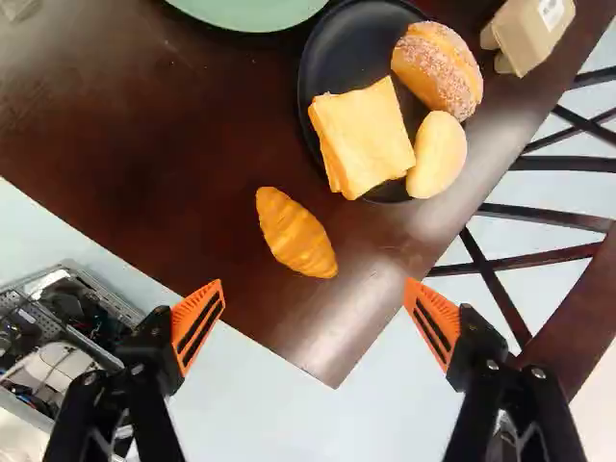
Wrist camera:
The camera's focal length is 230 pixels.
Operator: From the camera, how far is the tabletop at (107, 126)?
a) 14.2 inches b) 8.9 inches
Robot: b) 8.9 inches
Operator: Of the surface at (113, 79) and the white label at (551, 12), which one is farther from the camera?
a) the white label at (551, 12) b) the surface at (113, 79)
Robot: a) the white label at (551, 12)
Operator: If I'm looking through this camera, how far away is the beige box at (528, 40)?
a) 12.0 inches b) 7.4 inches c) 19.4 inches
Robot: a) 12.0 inches
